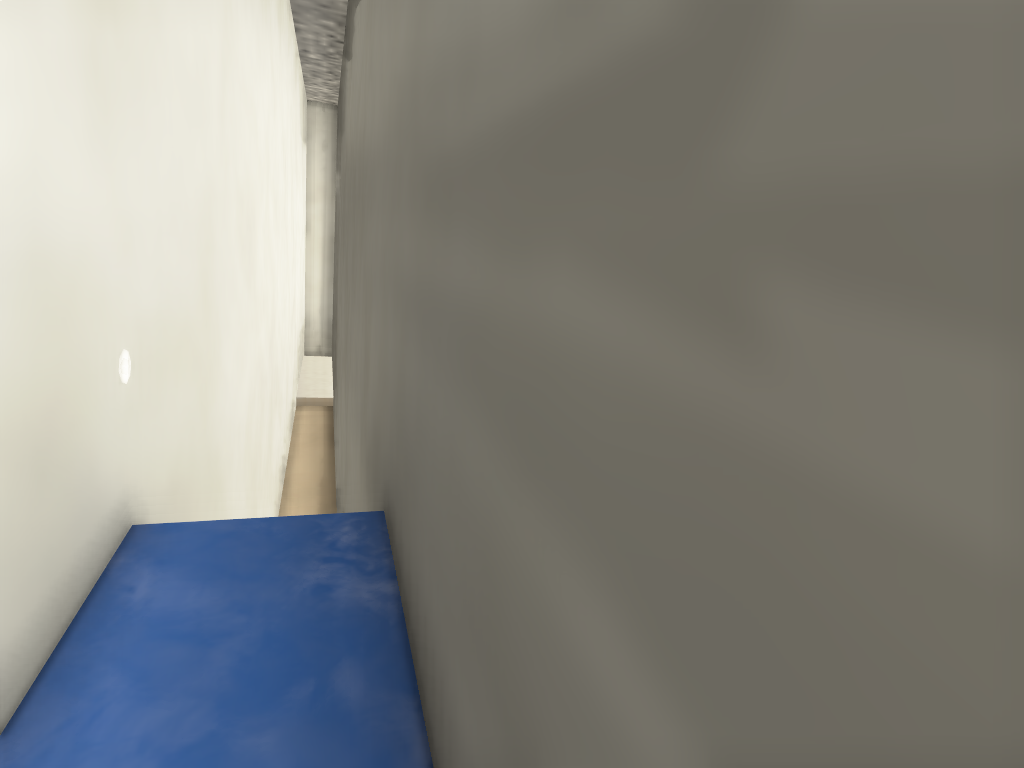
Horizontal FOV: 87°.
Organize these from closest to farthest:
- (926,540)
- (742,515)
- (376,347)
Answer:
1. (926,540)
2. (742,515)
3. (376,347)

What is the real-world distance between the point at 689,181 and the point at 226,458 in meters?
0.930

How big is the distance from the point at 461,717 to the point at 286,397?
2232 mm

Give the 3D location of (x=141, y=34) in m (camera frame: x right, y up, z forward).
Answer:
(-0.300, 0.283, 0.437)

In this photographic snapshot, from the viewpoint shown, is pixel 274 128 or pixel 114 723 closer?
pixel 114 723

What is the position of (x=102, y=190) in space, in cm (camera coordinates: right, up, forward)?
(-27.8, 13.2, 36.8)

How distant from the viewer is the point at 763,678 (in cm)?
7.1

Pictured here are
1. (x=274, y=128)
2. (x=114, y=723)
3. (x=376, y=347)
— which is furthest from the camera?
(x=274, y=128)

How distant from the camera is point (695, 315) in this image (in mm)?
86

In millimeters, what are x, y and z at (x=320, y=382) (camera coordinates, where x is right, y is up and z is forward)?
(-1199, 9, 3387)

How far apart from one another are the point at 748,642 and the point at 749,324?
4.4 cm

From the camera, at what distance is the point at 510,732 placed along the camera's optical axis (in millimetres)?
164

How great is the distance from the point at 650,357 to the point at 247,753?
0.296 m

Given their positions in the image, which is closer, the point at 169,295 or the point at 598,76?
the point at 598,76

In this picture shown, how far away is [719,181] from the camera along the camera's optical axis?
81 millimetres

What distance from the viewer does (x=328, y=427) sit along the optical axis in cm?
281.6

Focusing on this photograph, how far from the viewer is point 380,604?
38.1 centimetres

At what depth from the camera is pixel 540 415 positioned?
5.76 inches

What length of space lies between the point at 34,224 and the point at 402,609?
0.312 m

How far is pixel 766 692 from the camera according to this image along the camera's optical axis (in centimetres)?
7.1

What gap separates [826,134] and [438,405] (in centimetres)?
22.8

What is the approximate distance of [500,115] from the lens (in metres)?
0.186

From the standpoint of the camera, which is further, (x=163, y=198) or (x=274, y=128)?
(x=274, y=128)
